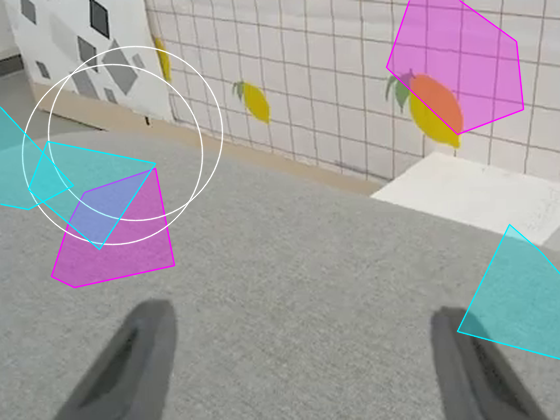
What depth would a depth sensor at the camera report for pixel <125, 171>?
433 mm.
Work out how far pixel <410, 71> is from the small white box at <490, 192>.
198 mm.
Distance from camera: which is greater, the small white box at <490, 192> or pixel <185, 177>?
The small white box at <490, 192>.
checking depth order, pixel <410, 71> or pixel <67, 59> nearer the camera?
Pixel <410, 71>.
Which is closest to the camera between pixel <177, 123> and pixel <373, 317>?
Pixel <373, 317>.
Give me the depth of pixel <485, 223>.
729 mm.
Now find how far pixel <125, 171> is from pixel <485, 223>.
446 mm.
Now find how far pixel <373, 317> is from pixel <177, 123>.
1073 mm.
